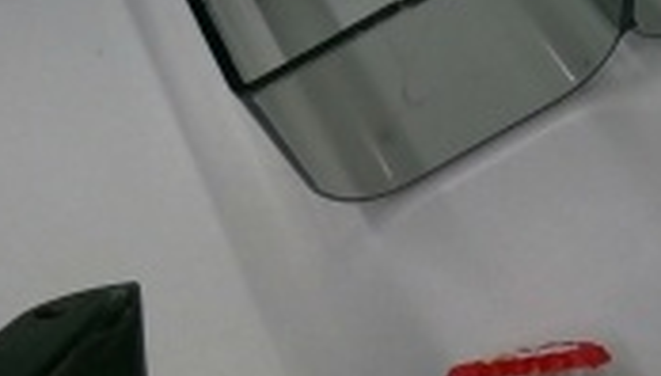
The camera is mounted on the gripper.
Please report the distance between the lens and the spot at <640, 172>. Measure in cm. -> 13.7 centimetres.
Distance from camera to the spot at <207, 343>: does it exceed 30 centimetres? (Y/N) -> N.
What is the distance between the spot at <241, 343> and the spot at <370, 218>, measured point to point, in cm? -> 3.2 centimetres.
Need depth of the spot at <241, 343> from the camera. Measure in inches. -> 5.8 inches.
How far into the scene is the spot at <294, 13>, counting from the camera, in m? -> 0.177 metres.
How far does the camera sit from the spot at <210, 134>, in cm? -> 17.0 centimetres.
